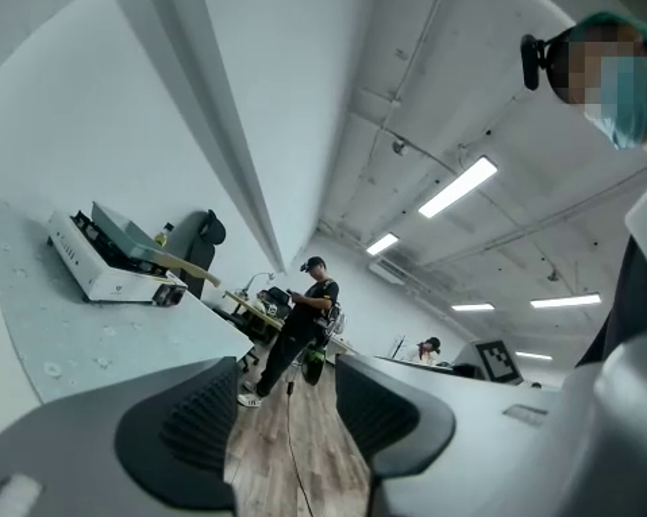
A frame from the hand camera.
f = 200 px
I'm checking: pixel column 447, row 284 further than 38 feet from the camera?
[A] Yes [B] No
[B] No
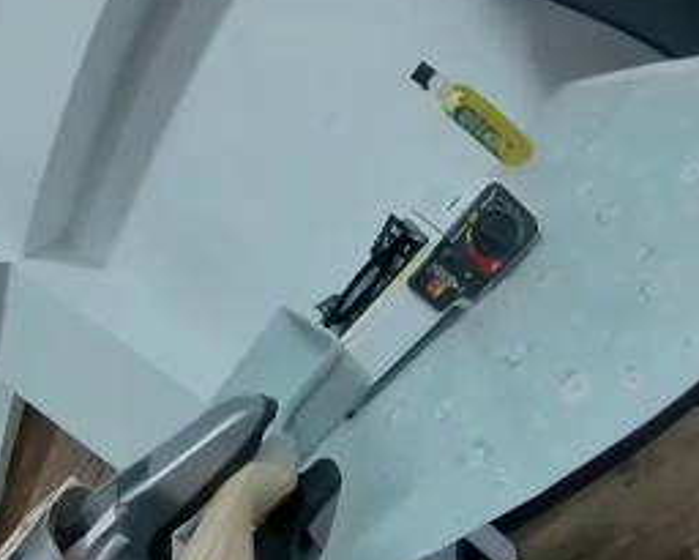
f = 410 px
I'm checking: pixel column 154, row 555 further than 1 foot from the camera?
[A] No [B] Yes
[A] No
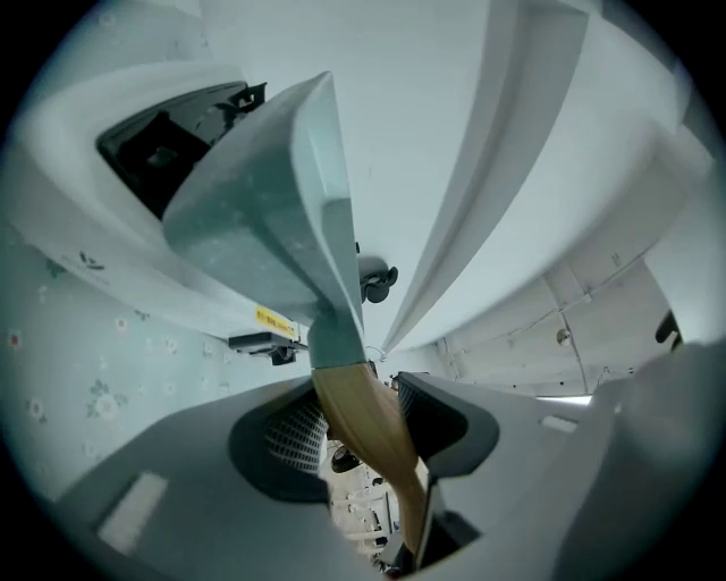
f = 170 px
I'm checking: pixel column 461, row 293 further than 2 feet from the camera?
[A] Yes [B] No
[A] Yes
